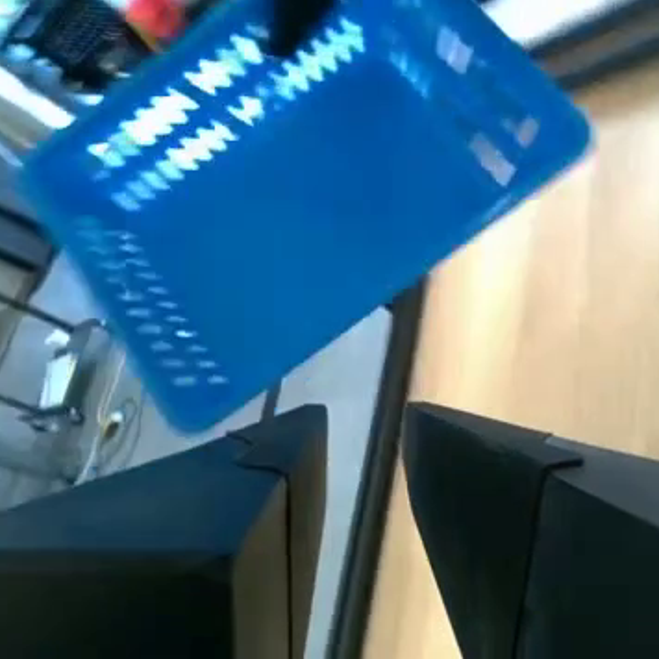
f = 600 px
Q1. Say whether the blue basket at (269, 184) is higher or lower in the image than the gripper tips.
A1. Higher.

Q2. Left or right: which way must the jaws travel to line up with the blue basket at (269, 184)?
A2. Left.

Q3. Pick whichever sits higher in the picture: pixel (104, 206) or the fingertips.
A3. Pixel (104, 206).

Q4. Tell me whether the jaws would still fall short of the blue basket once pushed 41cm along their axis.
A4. No.

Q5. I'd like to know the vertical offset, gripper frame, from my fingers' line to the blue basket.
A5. Up 2.3cm.

